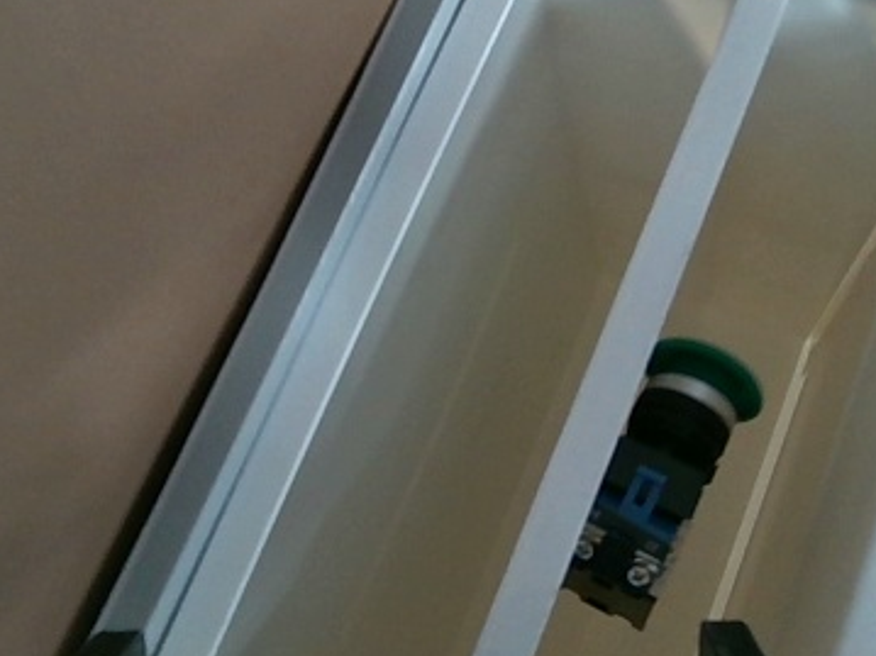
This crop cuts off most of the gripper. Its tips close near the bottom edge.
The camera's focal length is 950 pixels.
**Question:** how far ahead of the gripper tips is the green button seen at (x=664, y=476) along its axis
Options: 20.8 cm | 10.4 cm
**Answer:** 10.4 cm

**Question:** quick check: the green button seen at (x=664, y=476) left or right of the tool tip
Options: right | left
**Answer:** right

